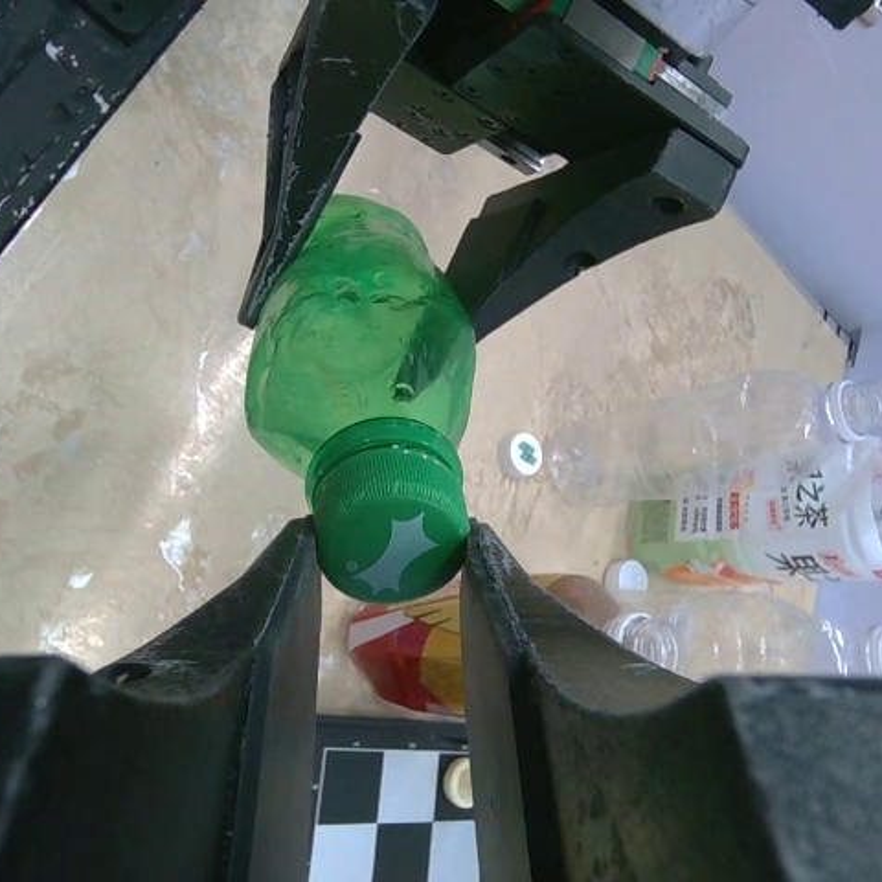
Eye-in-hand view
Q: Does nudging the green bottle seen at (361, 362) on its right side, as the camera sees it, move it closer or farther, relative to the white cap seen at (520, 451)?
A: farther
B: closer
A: A
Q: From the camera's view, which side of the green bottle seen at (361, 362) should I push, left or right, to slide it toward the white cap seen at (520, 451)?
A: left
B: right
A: A
